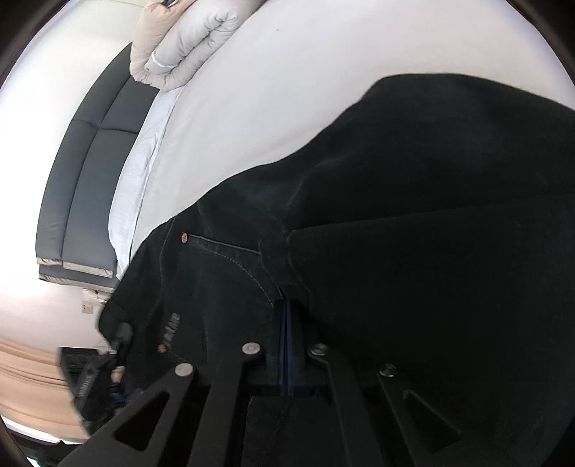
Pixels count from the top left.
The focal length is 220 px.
the white bed at pixel <287, 89> camera range:
18 centimeters
more distant: pixel <439, 138> or pixel <222, 124>:
pixel <222, 124>
depth reading for pixel <426, 362>:
7 centimeters
